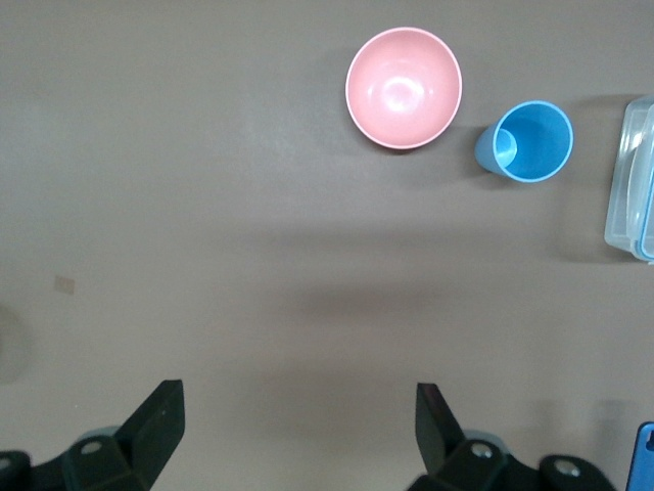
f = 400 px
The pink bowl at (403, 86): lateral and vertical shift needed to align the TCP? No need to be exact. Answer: Right 11cm and up 22cm.
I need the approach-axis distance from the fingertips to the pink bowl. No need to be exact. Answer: 36cm.
